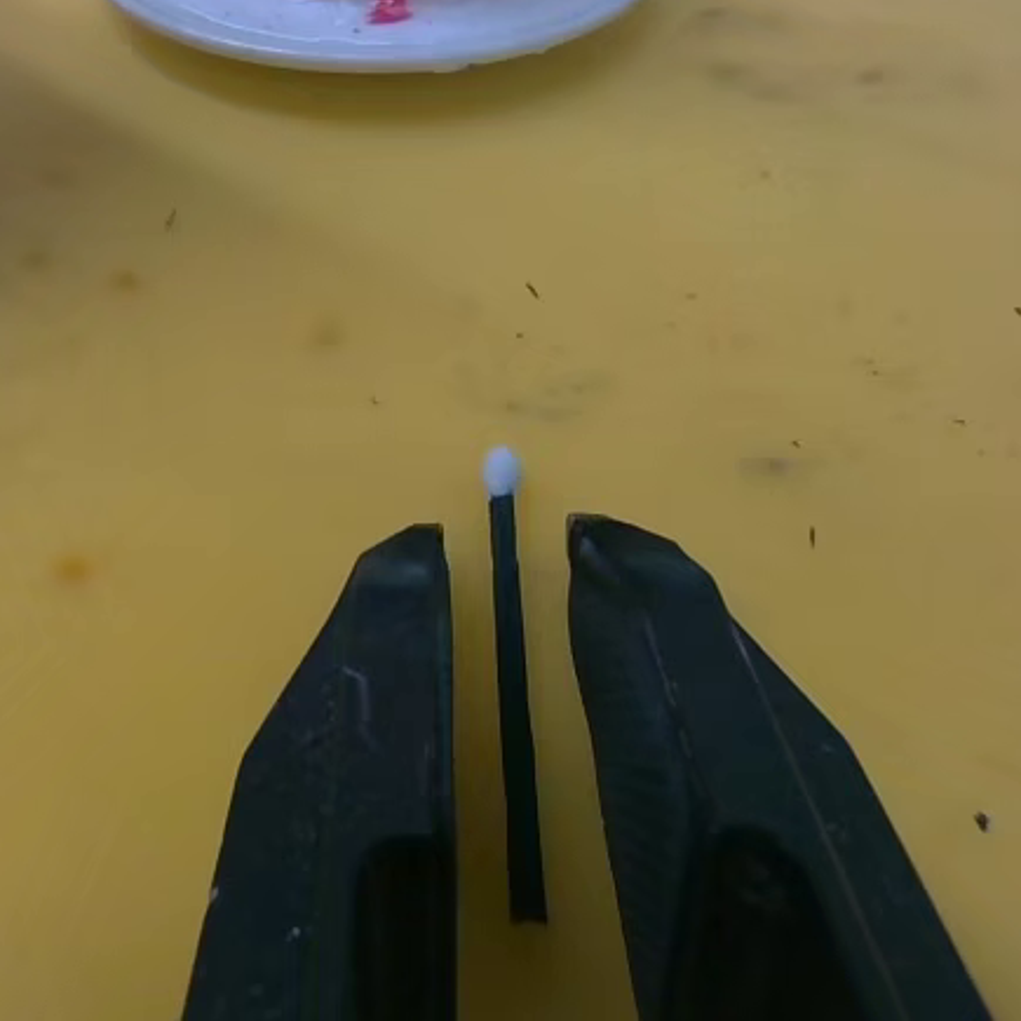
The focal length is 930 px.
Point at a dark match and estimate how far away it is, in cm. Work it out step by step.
Position in the image: (510, 693)
Endpoints: (500, 447), (528, 920)
Span in the image = √((528 − 500)² + (920 − 447)²) = 474 px
Real span ≈ 5.6 cm
Depth = focal length × real span ÷ span in the image = 930 × 5.6 ÷ 474 = 11.0 cm
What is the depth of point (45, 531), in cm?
11.4
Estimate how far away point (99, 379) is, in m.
0.130
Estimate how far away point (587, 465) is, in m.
0.124
